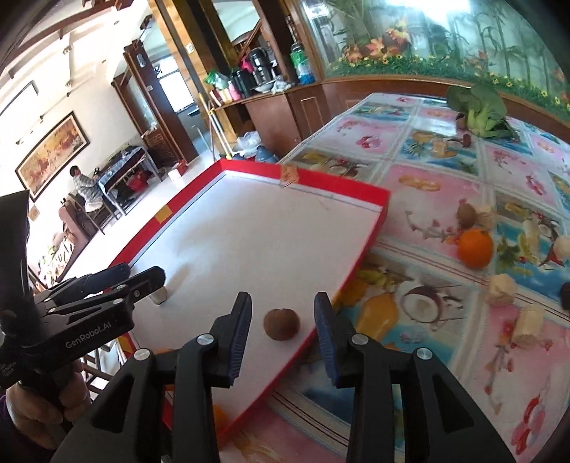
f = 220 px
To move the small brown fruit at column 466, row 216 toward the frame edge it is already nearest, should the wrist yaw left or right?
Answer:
left
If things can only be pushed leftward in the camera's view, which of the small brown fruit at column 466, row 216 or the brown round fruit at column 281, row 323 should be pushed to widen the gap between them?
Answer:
the brown round fruit
